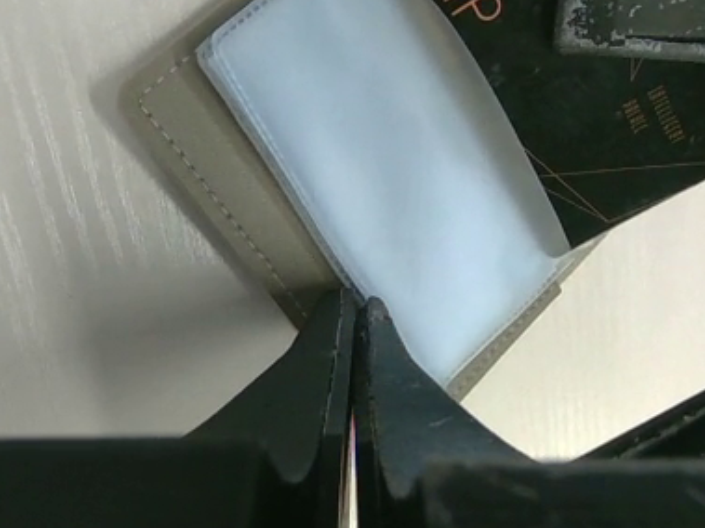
For this photo, is the spot at (240, 119) or the spot at (558, 183) closer to the camera?
The spot at (240, 119)
For this photo, is the spot at (560, 164) or the spot at (205, 155) closer to the camera?
The spot at (205, 155)
For this photo, is the spot at (421, 432) or the spot at (434, 168) closer to the camera?
The spot at (421, 432)
